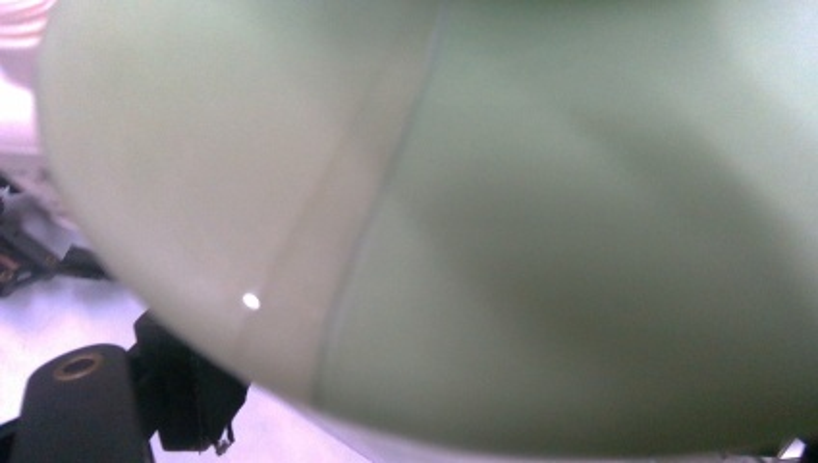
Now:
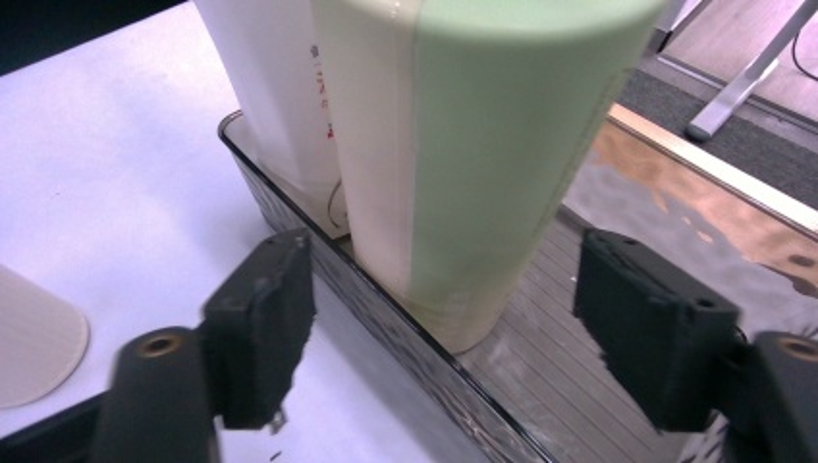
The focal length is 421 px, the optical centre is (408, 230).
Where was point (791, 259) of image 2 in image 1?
out of view
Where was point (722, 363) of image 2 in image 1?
on the gripper
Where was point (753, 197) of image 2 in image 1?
out of view
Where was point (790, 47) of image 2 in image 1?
out of view
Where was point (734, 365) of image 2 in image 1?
on the gripper
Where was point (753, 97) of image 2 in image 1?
out of view
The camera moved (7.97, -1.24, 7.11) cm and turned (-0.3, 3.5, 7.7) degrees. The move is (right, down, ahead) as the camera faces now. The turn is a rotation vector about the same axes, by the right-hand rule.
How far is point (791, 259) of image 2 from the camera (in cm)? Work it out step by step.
Match in image 1: out of view, so can't triangulate
Depth by eye ≈ 19.1 cm
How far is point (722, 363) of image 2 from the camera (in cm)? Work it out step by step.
Match in image 1: it moves with the camera, so can't triangulate
Depth by eye ≈ 6.8 cm
